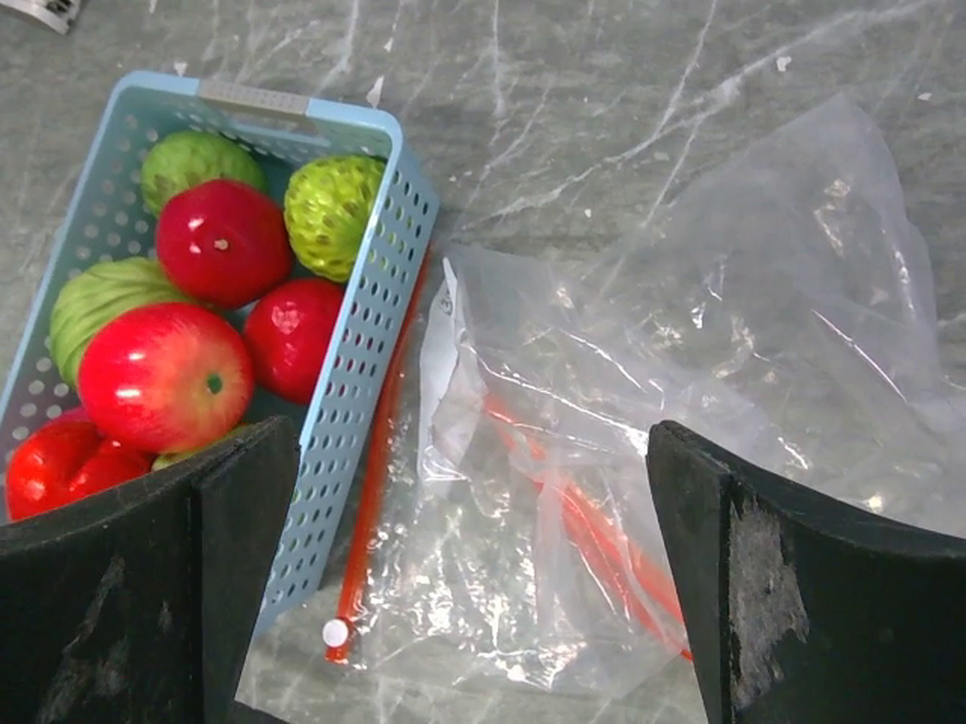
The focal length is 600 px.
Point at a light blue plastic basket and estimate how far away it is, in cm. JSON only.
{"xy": [287, 128], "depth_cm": 35.2}
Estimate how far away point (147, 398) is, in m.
0.28
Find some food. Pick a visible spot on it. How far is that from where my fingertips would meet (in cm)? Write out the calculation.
Where the fingertips would meet: pixel (482, 424), depth ≈ 14.9 cm
Food: pixel (222, 240), depth ≈ 32.3 cm
Forward = object depth - fingertip depth = 32.3 - 14.9 = 17.4 cm
Right of the fingertips ≈ -14.6 cm
Down from the fingertips ≈ -8.1 cm
Total distance = √(forward² + right² + down²) = √(17.4² + (-14.6)² + (-8.1)²) = 24.1 cm
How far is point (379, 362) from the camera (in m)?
0.36
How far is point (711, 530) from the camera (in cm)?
10.6
